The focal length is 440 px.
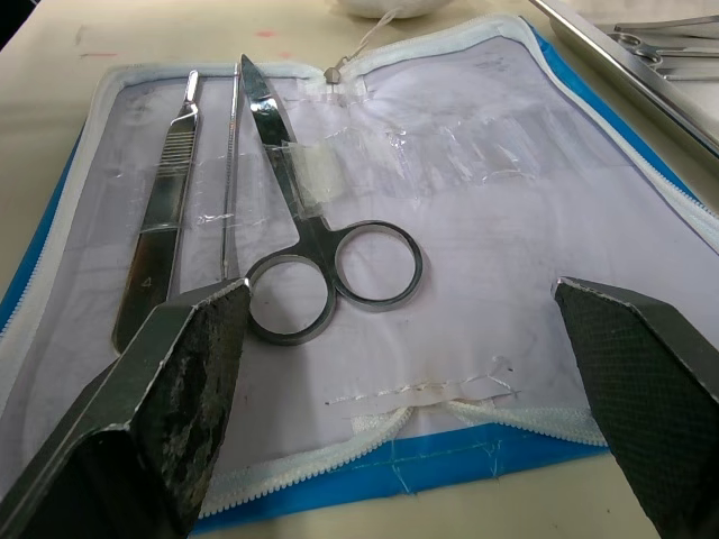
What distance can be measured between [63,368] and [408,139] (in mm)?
110

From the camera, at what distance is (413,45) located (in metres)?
0.18

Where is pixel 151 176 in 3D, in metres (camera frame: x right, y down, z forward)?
(-0.062, -0.027, 0.132)

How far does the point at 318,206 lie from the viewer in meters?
0.12

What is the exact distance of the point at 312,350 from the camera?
0.322 ft

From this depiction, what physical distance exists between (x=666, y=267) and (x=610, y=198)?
0.03 m

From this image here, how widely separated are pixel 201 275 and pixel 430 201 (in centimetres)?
6.5

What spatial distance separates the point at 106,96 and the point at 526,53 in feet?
0.54

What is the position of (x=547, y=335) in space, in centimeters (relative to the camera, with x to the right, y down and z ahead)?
(4.3, 1.6, 9.9)

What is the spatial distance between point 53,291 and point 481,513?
10.2 centimetres

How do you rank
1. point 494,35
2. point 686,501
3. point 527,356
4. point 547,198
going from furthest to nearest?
point 494,35 > point 547,198 > point 527,356 > point 686,501

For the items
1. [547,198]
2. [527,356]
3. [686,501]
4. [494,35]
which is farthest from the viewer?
[494,35]

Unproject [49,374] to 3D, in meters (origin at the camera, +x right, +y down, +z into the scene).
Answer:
(-0.063, 0.022, 0.088)

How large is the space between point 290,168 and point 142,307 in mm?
58

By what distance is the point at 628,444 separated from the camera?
0.07m

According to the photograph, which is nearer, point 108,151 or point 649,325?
point 649,325

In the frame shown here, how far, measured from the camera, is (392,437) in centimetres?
8.5

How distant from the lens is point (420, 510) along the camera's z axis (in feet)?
0.26

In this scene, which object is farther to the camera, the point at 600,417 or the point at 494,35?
the point at 494,35

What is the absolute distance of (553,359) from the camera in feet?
0.31

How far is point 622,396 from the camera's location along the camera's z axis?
7.4cm

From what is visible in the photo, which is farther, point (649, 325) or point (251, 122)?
point (251, 122)

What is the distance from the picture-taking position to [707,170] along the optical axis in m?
0.14
